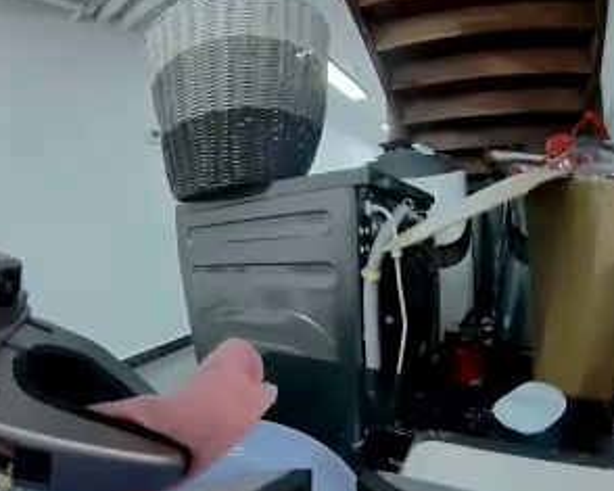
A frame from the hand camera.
So which is further, point <257, 293> or point <399, 460>?
point <257, 293>
So which is further, point <80, 149> or point <370, 109>?
point <370, 109>
So which is further, point <598, 153> or point <136, 404>?
point <598, 153>
